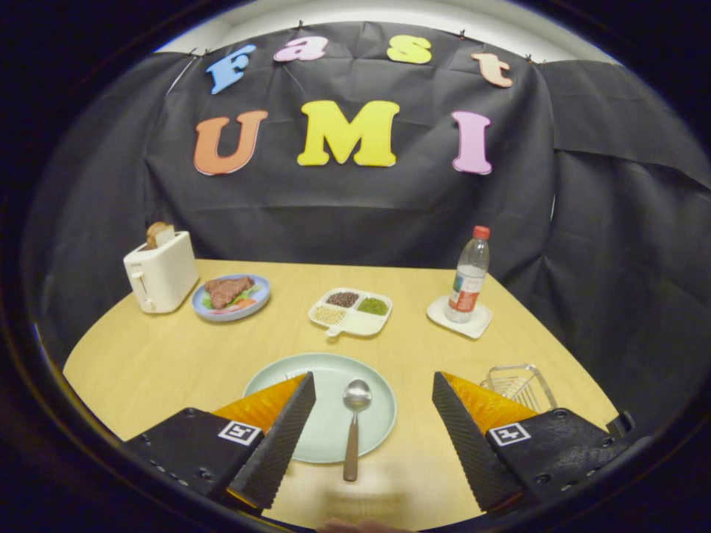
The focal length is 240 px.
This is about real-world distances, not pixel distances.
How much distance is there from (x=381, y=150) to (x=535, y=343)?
0.82m

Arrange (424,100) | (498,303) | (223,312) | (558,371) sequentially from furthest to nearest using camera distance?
(424,100)
(498,303)
(223,312)
(558,371)

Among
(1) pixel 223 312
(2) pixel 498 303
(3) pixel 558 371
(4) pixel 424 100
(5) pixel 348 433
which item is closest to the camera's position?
(5) pixel 348 433

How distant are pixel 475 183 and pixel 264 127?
2.739 ft

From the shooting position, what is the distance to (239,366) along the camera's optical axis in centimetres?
31.6

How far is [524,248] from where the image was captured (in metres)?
0.82

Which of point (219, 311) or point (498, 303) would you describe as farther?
point (498, 303)

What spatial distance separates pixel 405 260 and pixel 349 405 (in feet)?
2.35

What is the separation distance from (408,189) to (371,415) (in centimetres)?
79.5

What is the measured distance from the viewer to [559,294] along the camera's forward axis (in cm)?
71.4

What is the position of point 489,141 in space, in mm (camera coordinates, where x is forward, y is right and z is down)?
(697, 504, -572)

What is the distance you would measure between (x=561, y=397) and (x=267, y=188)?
1033 mm

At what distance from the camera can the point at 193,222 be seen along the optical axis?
0.78 m

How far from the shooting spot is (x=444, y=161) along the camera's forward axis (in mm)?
752

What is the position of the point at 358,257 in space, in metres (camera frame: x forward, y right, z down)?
(0.899, 0.009, -0.040)

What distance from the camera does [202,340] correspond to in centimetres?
36.0

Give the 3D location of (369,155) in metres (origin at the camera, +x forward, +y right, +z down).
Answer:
(0.764, 0.040, -0.452)

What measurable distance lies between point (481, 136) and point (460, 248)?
0.54m

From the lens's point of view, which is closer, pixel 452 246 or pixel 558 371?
pixel 558 371

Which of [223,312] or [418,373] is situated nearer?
[418,373]

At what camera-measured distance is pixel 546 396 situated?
0.22m

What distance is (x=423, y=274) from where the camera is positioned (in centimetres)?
73.1

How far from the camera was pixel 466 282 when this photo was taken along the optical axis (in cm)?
42.5
